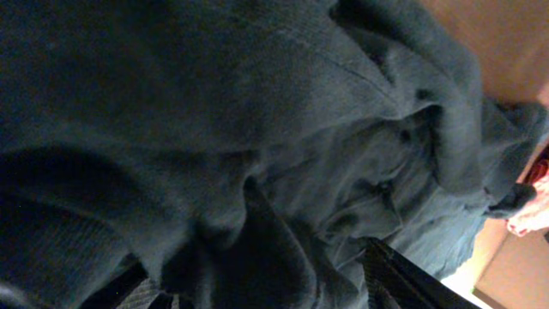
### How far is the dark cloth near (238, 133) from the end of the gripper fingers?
approx. 1.8 in

